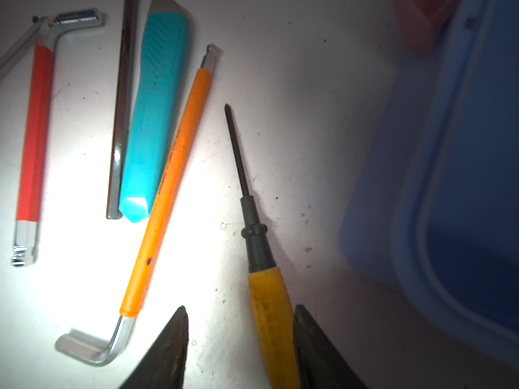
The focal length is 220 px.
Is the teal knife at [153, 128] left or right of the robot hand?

Left.

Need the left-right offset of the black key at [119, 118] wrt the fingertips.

Left by 8.1cm.

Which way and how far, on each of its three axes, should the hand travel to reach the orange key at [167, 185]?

Left by 4.3cm, up by 2.9cm, forward by 6.6cm.

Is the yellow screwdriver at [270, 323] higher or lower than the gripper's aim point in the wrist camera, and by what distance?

Down by 2.0cm.

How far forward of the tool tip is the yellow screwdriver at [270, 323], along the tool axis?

1.1cm.

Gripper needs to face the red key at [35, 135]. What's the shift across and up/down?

Left by 14.1cm, up by 5.3cm.

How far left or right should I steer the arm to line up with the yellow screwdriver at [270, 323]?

Right by 1.9cm.

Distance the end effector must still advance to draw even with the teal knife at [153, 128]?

8.7cm.

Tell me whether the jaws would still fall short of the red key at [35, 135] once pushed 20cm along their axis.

No.

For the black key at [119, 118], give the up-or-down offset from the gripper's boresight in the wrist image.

Up by 6.3cm.

